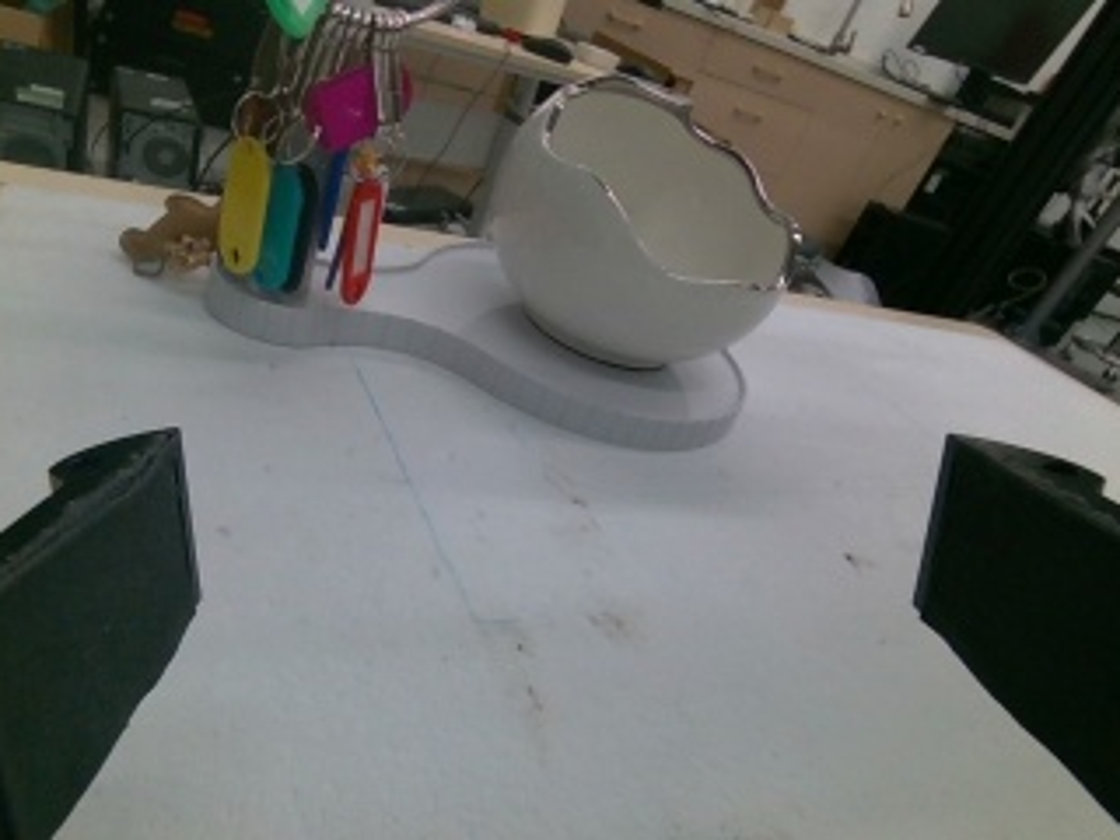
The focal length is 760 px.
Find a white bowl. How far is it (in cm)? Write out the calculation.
Pixel: (617, 288)
Edges: (523, 124), (736, 337)
Apparent size = √((736 − 523)² + (337 − 124)²) = 301 px
Real size ≈ 12.4 cm
Distance = focal length × real size / apparent size = 760 × 12.4 / 301 = 31.3 cm
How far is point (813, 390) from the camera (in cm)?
43.4
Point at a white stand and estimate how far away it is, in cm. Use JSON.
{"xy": [439, 313], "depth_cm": 32.7}
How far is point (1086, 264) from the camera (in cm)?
283.7
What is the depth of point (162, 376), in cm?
25.4
